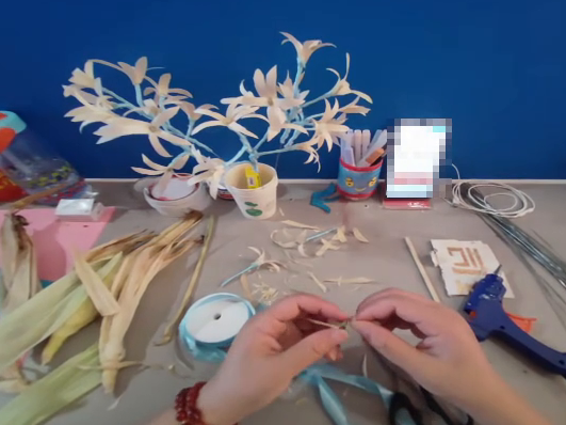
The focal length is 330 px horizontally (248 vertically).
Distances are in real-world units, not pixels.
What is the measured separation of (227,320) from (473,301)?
276mm

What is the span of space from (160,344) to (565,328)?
0.445m

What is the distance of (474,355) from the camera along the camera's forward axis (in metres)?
0.239

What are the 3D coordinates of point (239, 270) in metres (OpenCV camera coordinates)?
(-0.054, 0.099, 0.446)

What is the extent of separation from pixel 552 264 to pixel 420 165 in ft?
0.791

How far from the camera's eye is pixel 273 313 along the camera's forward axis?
0.905 ft

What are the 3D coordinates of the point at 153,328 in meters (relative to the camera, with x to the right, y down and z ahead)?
(-0.144, 0.172, 0.404)

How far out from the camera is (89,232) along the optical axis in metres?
0.526

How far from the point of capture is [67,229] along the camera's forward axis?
0.534 metres

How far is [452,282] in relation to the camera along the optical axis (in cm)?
40.6

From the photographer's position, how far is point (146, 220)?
0.535 metres

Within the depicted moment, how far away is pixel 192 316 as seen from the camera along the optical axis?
0.385 meters

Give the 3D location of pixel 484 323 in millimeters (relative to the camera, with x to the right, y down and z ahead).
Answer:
(214, 155, 348)

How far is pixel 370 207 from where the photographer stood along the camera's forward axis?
0.514 meters

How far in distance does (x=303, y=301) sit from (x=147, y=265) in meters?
0.239

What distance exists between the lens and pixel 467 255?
43.1 cm
